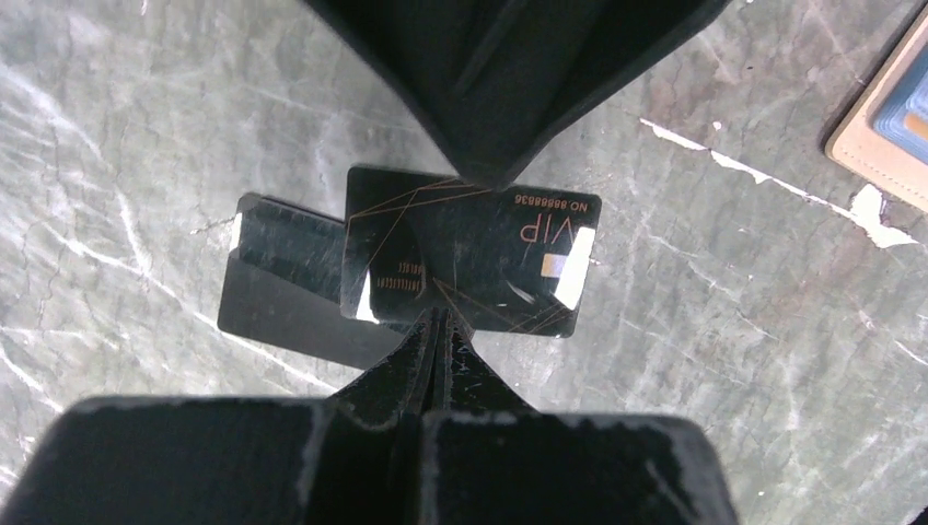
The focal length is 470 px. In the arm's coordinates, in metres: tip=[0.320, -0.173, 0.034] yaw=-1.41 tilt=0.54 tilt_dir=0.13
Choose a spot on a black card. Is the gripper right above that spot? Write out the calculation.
Black card: at (465, 248)
Spot straight below the gripper: (445, 292)
Gap right in the picture: about 0.007 m
Gap up in the picture: about 0.017 m
Picture right, in the arm's axes = (cos(yaw), sin(yaw)) = (cos(-1.41), sin(-1.41)) = (0.160, -0.987)
Picture up, in the arm's axes = (-sin(yaw), cos(yaw)) = (0.987, 0.160)
Move = gap right * picture right + gap up * picture up = 0.007 * (0.160, -0.987) + 0.017 * (0.987, 0.160) = (0.018, -0.004) m
Target = tip + move = (0.320, -0.173) + (0.018, -0.004) = (0.338, -0.177) m
Distance to move = sqrt(0.018^2 + (-0.004)^2) = 0.018 m
Lined up (within 0.02 m)? 0.018 < 0.02, so yes
